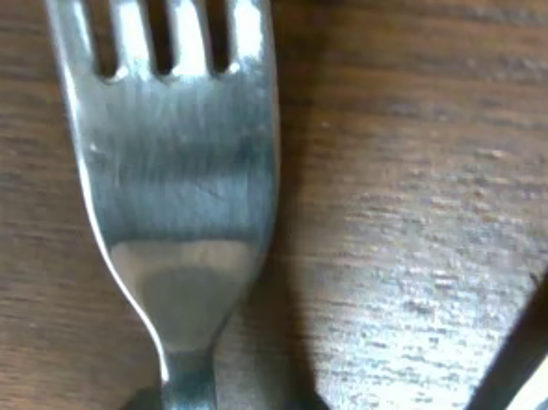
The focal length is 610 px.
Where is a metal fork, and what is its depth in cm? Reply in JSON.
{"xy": [177, 128], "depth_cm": 7.8}
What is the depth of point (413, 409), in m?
0.10
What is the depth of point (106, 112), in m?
0.08
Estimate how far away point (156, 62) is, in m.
0.08
